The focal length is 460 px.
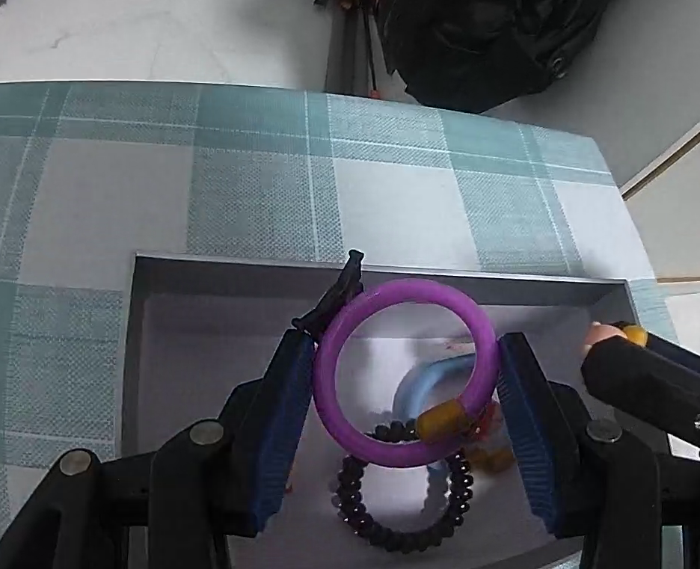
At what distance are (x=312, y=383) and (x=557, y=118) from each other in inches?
18.21

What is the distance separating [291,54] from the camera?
84.9 cm

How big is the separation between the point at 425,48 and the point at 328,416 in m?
0.419

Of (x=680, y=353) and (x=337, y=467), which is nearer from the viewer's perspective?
(x=680, y=353)

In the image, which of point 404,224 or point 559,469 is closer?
point 559,469

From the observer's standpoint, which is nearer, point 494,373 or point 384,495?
point 494,373

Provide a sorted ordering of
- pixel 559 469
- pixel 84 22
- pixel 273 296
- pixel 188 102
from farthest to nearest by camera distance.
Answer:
pixel 84 22, pixel 188 102, pixel 273 296, pixel 559 469

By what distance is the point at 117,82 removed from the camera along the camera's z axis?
20.5cm

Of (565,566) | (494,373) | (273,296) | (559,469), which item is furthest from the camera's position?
(565,566)

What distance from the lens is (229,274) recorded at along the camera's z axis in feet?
0.428

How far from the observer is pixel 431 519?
0.164 meters

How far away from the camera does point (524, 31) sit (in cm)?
35.1

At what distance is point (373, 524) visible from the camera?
15.5 cm

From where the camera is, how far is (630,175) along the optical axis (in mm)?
364

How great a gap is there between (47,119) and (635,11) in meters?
0.486

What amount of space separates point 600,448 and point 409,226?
0.548ft

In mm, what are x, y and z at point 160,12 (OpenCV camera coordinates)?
(-420, -554, 792)

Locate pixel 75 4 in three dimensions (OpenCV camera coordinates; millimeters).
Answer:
(-618, -572, 729)

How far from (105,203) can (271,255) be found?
79 millimetres

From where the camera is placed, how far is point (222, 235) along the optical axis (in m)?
0.194

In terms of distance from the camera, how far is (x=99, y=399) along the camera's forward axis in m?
0.151

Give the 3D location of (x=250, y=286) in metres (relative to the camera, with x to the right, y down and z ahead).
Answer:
(-0.030, 0.001, 0.139)

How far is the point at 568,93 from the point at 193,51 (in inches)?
27.34
